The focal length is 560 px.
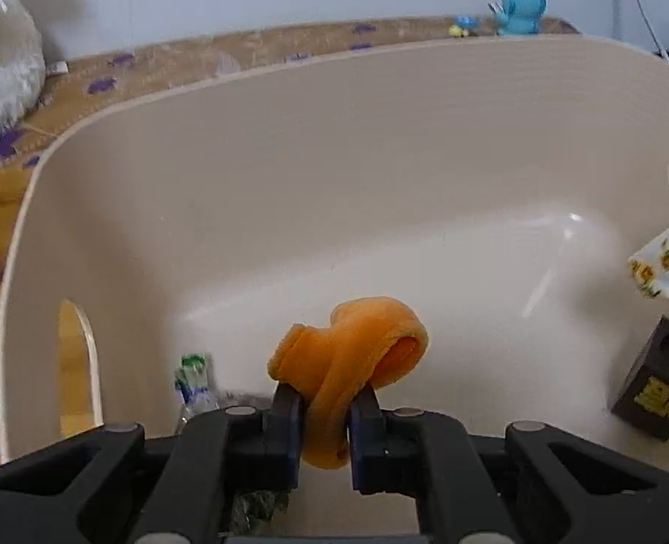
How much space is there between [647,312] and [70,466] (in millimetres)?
285

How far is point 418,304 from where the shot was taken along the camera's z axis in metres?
0.279

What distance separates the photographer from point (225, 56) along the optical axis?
19.38 inches

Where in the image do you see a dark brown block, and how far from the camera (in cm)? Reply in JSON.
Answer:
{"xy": [667, 386], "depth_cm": 19.4}

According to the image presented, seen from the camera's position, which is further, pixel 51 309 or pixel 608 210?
pixel 608 210

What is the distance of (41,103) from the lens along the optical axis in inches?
17.62

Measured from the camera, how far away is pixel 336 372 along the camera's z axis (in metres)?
0.133

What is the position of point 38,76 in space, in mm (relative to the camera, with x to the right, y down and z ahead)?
(-274, -180, 438)

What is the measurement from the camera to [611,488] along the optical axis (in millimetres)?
77

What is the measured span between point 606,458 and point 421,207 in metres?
0.219

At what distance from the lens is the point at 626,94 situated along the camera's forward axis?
10.13 inches

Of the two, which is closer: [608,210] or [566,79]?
[566,79]

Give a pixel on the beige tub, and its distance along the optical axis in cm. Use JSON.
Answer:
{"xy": [251, 156], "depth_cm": 23.6}

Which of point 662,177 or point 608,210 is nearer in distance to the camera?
point 662,177

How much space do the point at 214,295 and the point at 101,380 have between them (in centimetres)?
9.7

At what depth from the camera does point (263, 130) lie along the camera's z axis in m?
0.230

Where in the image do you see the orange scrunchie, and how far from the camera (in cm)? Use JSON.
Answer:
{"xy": [351, 356], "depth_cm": 13.4}

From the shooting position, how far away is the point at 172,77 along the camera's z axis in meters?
0.465

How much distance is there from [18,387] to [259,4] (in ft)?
1.646

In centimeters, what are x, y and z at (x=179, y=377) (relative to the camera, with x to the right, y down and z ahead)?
(-6.8, 4.7, 23.6)
